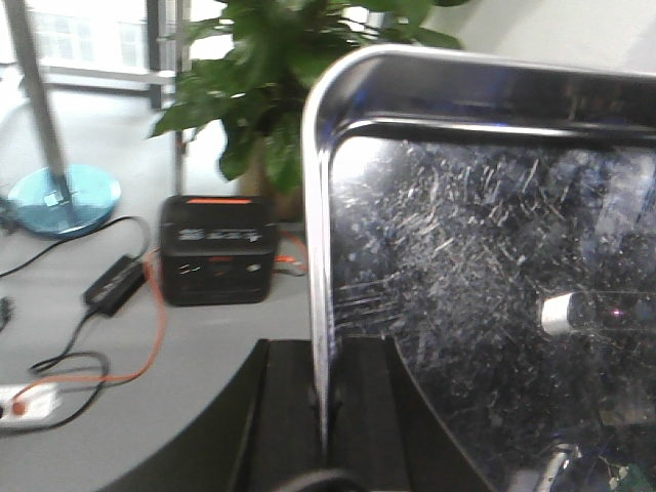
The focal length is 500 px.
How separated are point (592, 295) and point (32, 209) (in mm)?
1646

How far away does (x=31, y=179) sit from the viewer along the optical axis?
1642mm

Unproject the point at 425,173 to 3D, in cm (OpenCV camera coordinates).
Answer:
(4.5, -2.0, 20.9)

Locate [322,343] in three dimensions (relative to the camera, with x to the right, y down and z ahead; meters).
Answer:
(0.001, 0.028, 0.117)

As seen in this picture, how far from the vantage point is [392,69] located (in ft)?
0.581

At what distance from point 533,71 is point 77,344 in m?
1.353

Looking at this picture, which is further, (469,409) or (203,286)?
(203,286)

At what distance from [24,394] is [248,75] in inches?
35.23

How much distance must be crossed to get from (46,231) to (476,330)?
1541 millimetres

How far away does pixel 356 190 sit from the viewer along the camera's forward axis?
0.644 ft

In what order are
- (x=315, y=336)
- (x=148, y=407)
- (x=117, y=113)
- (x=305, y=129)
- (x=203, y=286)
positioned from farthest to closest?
(x=117, y=113), (x=203, y=286), (x=148, y=407), (x=305, y=129), (x=315, y=336)

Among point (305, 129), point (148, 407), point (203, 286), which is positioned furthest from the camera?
point (203, 286)

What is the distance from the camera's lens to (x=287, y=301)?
1.496 meters

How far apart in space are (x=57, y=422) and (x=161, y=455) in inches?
50.81

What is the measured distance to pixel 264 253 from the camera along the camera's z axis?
130.5 cm

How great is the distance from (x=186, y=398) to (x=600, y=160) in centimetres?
120.1

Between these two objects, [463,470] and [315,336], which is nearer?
[463,470]

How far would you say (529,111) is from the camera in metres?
0.217

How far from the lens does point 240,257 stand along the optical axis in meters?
1.296

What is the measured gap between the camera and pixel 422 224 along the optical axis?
204 mm

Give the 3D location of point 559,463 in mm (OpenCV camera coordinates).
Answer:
(100, 99, 210)

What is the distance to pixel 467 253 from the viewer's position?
0.686ft

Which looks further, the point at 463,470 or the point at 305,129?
the point at 305,129
